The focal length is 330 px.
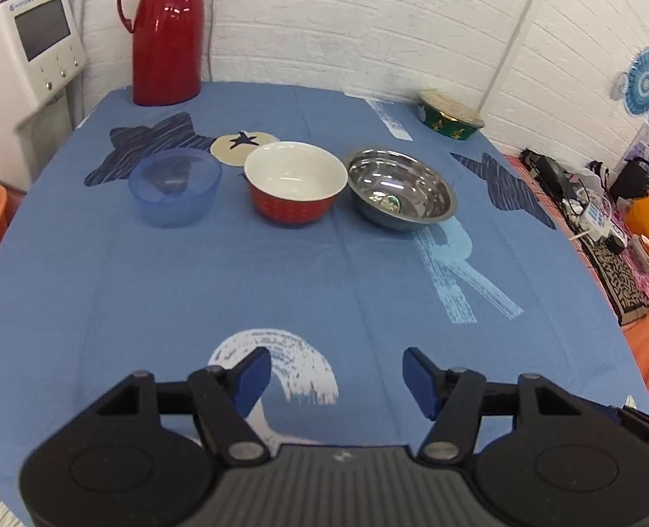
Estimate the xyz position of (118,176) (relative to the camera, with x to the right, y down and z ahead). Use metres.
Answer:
(-0.263, -0.112, 0.353)

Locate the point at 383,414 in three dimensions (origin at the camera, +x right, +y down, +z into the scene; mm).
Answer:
(45, 119, 240)

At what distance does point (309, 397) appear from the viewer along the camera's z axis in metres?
0.239

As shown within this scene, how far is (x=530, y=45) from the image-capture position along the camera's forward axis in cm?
58.3

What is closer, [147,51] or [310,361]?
[310,361]

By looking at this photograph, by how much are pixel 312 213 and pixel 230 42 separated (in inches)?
18.81

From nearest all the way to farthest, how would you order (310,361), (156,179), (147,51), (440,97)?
(310,361) < (156,179) < (147,51) < (440,97)

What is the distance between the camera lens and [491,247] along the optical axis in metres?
0.409

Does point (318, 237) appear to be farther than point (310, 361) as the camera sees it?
Yes

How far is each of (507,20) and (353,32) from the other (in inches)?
14.99

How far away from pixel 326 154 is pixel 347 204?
0.219ft

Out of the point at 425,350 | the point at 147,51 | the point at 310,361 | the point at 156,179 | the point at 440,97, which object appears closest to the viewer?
the point at 310,361

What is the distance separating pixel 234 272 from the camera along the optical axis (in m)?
0.300

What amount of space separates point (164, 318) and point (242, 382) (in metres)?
0.182

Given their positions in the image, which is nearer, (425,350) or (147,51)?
(425,350)

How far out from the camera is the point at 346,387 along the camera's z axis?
25.0 cm

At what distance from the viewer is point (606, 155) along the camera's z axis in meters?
0.895

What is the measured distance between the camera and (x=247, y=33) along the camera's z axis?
20.89 inches

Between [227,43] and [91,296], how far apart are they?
54.9 centimetres

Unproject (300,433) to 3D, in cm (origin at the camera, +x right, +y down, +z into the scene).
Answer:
(-1.9, 12.3, 21.9)

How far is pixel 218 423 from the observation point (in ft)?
0.225

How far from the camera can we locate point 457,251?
385 mm

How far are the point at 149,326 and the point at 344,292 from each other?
17.9 centimetres
